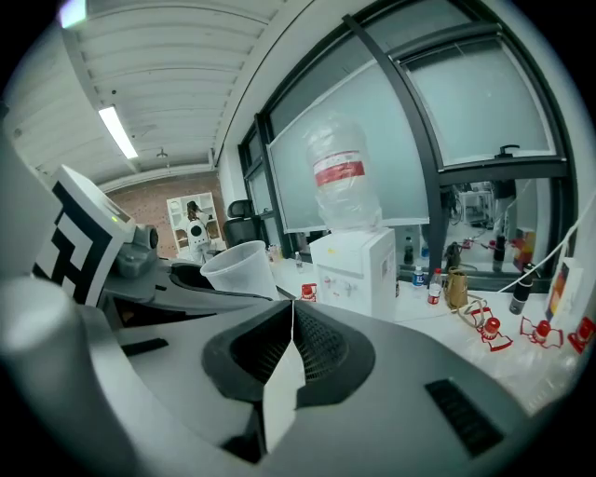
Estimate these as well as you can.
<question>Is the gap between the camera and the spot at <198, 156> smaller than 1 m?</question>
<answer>No</answer>
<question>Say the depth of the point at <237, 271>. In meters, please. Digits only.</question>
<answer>0.103</answer>
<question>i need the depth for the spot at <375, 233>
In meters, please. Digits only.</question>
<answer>0.509</answer>
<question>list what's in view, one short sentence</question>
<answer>A gripper, a water dispenser with a big bottle on top, a whitish bin, small bottles, red wire-like items, a black-and-white marker, shelves and windows.</answer>
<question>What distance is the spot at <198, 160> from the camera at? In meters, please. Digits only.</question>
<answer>2.663</answer>
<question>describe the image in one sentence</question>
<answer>A fisheye view from a gripper in an indoor workspace, with a white water dispenser, a translucent bin and assorted bottles by a dark-framed window.</answer>
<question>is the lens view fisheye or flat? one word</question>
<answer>Fisheye</answer>
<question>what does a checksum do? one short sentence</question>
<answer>It helps detect whether data was changed or corrupted in storage or transfer.</answer>
